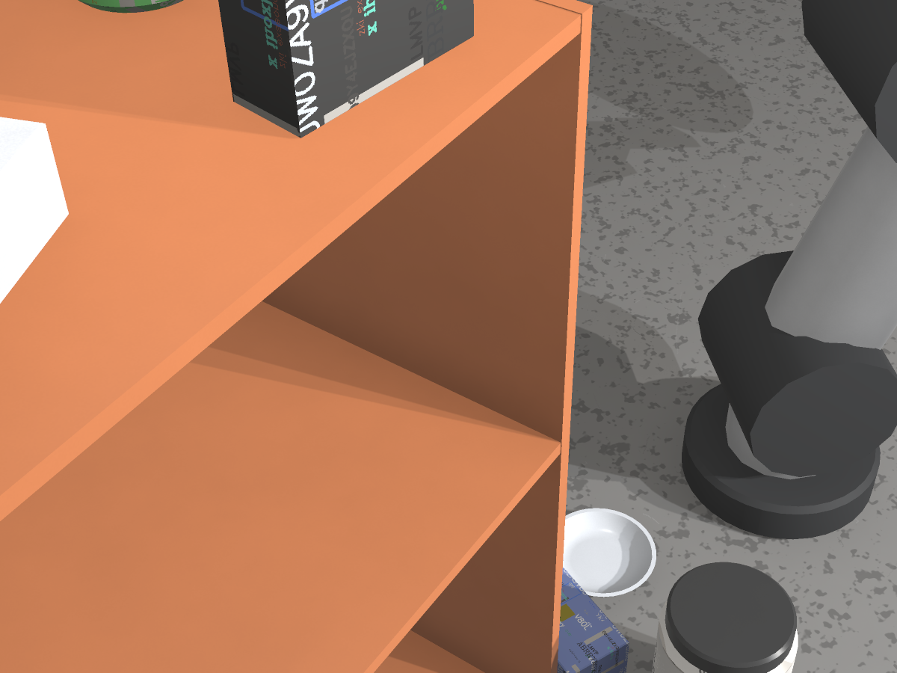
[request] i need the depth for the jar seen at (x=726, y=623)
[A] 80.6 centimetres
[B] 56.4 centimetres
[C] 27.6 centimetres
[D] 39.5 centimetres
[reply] [A]
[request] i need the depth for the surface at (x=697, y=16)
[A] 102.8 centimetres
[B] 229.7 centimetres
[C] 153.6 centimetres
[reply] [C]
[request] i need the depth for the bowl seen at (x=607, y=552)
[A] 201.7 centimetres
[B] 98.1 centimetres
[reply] [B]
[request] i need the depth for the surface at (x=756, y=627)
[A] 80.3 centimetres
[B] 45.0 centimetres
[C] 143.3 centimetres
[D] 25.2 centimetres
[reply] [A]
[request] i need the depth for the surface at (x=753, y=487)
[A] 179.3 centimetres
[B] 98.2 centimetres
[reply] [B]
